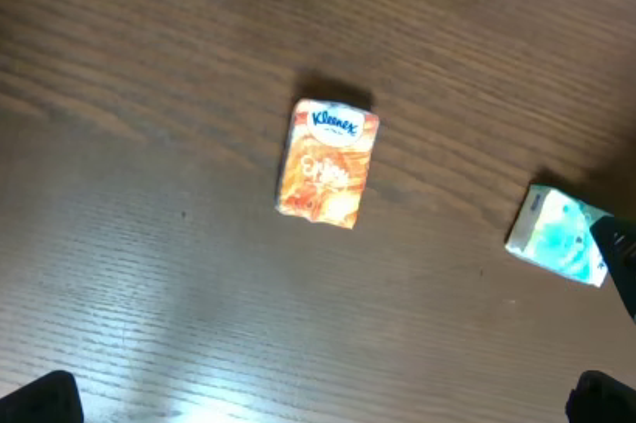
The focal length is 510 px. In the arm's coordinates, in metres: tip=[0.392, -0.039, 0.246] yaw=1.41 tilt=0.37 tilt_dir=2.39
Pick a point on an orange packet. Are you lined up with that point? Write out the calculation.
Orange packet: pixel (335, 129)
Going straight down, the gripper lands at: (240, 217)
Error right in the picture ~ 0.057 m
Error up in the picture ~ 0.058 m
Picture right, in the arm's axes = (cos(yaw), sin(yaw)) = (cos(1.41), sin(1.41)) = (0.160, 0.987)
Picture up, in the arm's axes = (-sin(yaw), cos(yaw)) = (-0.987, 0.160)
Move = error right * picture right + error up * picture up = 0.057 * (0.160, 0.987) + 0.058 * (-0.987, 0.160) = (-0.048, 0.066) m
Goal = tip + move = (0.392, -0.039) + (-0.048, 0.066) = (0.344, 0.027) m
Length of the move = sqrt((-0.048)**2 + 0.066**2) = 0.082 m
Lined up (within 0.02 m)? 0.082 >= 0.02, so no
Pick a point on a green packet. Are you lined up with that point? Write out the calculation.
Green packet: pixel (549, 240)
Going straight down, the gripper lands at: (240, 217)
Error right in the picture ~ 0.214 m
Error up in the picture ~ -0.017 m
Picture right, in the arm's axes = (cos(yaw), sin(yaw)) = (cos(1.41), sin(1.41)) = (0.160, 0.987)
Picture up, in the arm's axes = (-sin(yaw), cos(yaw)) = (-0.987, 0.160)
Move = error right * picture right + error up * picture up = 0.214 * (0.160, 0.987) + (-0.017) * (-0.987, 0.160) = (0.051, 0.208) m
Goal = tip + move = (0.392, -0.039) + (0.051, 0.208) = (0.443, 0.169) m
Length of the move = sqrt(0.051**2 + 0.208**2) = 0.214 m
Lined up (within 0.02 m)? 0.214 >= 0.02, so no
